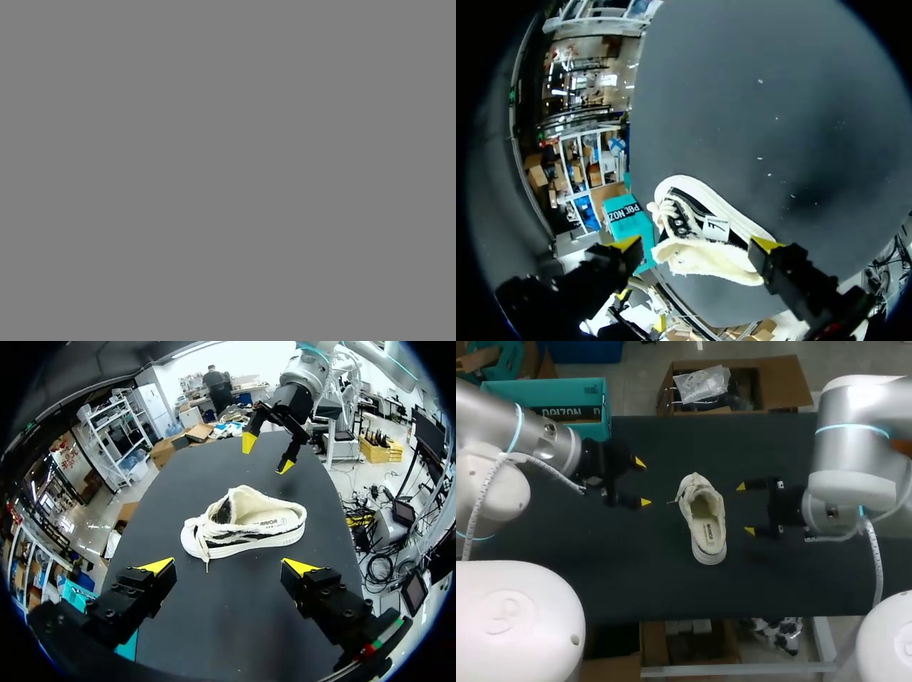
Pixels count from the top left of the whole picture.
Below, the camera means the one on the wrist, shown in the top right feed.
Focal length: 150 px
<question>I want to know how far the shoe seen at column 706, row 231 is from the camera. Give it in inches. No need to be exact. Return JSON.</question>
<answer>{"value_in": 7}</answer>
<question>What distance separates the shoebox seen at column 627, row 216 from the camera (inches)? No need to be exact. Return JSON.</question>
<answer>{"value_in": 21}</answer>
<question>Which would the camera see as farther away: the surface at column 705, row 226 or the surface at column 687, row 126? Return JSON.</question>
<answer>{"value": "surface at column 687, row 126"}</answer>
